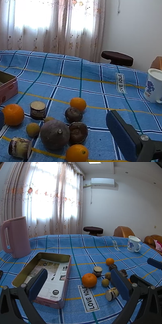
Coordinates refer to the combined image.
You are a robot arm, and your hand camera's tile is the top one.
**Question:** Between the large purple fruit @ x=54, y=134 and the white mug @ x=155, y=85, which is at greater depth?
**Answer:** the white mug

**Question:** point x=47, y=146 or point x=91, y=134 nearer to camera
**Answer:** point x=47, y=146

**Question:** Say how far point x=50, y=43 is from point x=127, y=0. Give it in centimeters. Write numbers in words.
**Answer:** one hundred ninety-four centimetres

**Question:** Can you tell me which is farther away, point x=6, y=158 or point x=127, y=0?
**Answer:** point x=127, y=0

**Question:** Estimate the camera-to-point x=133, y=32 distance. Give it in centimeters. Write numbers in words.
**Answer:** two hundred twenty-one centimetres

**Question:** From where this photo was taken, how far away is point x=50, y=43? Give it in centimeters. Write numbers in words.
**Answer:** one hundred forty-seven centimetres

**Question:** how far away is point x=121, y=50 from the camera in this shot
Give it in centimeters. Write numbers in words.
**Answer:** two hundred forty-five centimetres

